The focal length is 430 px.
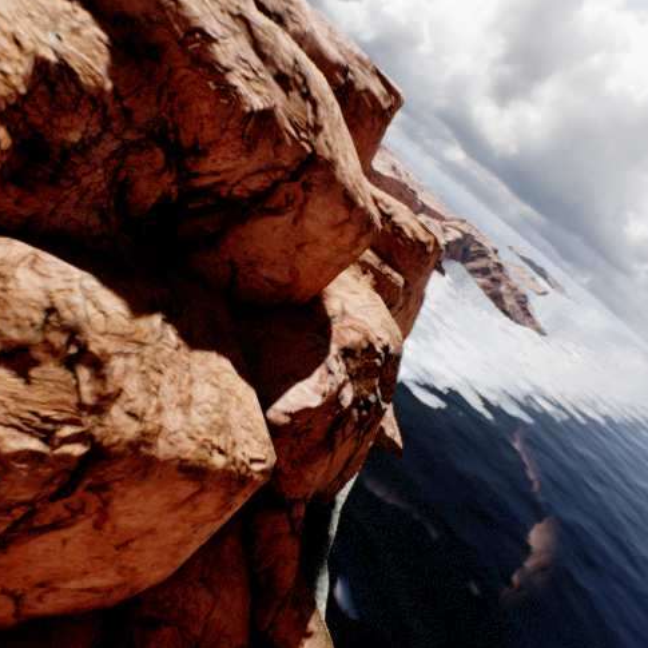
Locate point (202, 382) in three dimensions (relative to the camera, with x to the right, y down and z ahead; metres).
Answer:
(-4.80, 2.31, 17.10)

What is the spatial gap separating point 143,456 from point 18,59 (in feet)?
39.8

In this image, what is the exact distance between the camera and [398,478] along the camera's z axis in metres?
45.4

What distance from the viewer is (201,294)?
19.6m

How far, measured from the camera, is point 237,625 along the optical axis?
75.1 feet

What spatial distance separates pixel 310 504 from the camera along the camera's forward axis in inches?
1391

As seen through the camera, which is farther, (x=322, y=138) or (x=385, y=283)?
(x=385, y=283)

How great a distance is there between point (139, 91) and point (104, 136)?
2.27 metres

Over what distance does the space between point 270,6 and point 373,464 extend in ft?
129

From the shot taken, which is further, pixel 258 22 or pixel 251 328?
pixel 251 328

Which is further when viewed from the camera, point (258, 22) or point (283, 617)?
point (283, 617)

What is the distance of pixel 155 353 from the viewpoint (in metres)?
15.5

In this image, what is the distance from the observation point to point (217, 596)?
21.5 m

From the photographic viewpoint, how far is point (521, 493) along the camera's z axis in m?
58.6

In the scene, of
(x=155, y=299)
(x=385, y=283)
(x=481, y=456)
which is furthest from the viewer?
(x=481, y=456)

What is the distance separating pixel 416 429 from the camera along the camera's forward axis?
179 ft

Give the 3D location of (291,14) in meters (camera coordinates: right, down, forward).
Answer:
(-1.75, -17.31, 23.28)

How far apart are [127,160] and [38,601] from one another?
55.0ft

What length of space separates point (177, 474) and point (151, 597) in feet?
27.3

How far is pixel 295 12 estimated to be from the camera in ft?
77.3

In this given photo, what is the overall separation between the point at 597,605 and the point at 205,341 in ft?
191

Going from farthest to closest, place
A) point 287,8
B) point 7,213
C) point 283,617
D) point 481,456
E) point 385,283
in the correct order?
point 481,456, point 385,283, point 283,617, point 287,8, point 7,213

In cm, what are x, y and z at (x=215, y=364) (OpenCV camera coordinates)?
(-455, 167, 1822)
